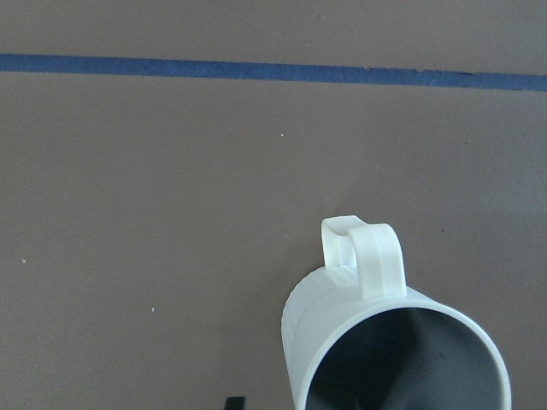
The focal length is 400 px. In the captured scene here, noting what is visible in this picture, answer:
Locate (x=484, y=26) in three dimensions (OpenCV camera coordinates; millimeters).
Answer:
(129, -111, 243)

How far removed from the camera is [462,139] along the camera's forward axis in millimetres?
245

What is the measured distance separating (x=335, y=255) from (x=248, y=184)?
66 mm

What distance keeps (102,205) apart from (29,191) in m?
0.042

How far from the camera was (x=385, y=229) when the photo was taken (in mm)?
166

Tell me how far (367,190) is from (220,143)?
0.093 meters

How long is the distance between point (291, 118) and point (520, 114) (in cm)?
14.3

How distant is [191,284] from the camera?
236mm

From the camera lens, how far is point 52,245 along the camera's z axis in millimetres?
230

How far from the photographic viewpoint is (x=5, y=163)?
0.743 ft

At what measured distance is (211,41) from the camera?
0.232 meters

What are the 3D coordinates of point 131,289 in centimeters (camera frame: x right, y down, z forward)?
(-8.4, 4.9, 23.4)

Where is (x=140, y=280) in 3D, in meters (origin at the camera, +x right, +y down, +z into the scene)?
(-0.078, 0.043, 0.234)

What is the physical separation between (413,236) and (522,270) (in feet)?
0.246

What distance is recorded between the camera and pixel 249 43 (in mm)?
234

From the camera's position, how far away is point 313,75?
23.7 cm

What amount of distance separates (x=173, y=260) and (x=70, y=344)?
7.8cm

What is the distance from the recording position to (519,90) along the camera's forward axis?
0.246 metres
